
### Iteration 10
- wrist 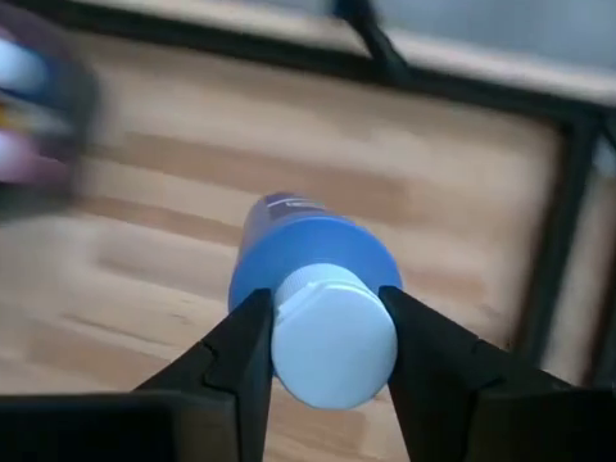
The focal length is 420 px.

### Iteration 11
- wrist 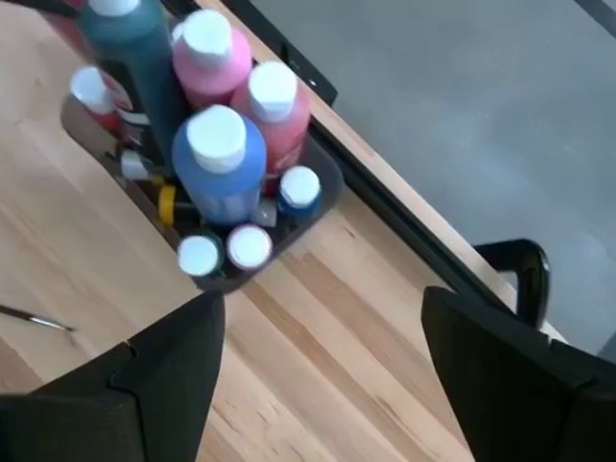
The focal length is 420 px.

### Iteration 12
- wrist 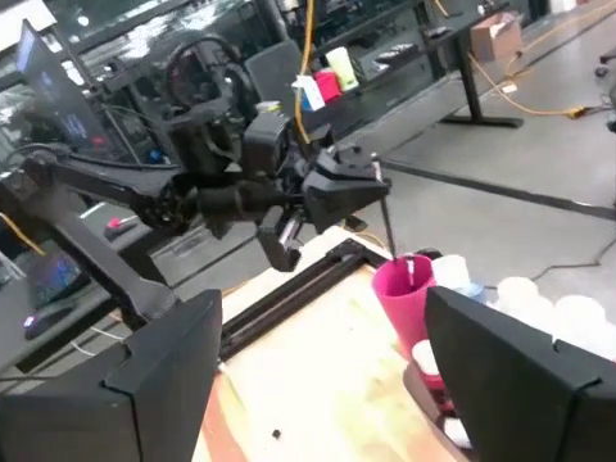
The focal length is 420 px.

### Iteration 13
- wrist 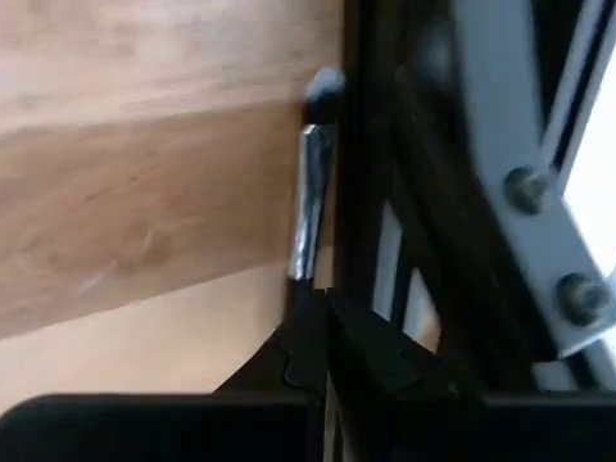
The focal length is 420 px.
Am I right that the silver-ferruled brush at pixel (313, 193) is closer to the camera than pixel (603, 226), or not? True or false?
True

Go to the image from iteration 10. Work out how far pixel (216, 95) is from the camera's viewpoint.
Relative to the camera, pixel (216, 95) sits at a depth of 318 millimetres.

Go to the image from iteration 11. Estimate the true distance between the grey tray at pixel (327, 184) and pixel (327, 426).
Measured in 3D, the distance from the grey tray at pixel (327, 184) to pixel (327, 426) is 218 millimetres.

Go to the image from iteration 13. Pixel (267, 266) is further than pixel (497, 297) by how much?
Compared with pixel (497, 297), pixel (267, 266) is farther from the lens by 39 millimetres.

